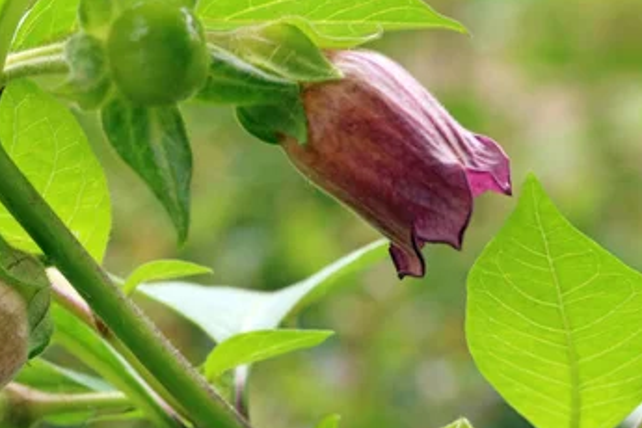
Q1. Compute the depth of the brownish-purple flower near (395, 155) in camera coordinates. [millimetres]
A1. 221 mm

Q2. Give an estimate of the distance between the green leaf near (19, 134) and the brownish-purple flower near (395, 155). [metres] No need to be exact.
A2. 0.04 m

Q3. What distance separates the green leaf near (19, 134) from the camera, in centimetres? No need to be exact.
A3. 22 cm

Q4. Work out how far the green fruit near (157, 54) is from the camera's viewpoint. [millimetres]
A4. 196 mm

